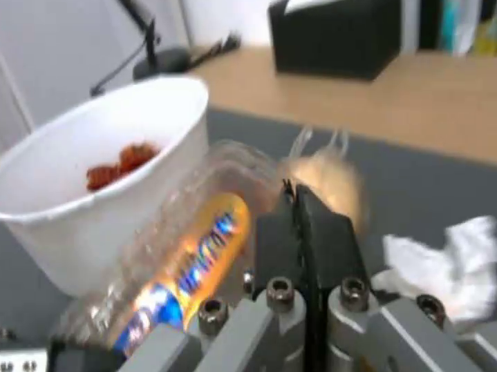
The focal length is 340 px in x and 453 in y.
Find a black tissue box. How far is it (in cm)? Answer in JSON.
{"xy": [345, 38], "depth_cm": 52.6}
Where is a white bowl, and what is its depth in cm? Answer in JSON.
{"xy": [73, 229], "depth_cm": 26.5}
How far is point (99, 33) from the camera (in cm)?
105.7
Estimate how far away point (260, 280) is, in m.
0.10
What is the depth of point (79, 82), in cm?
101.6
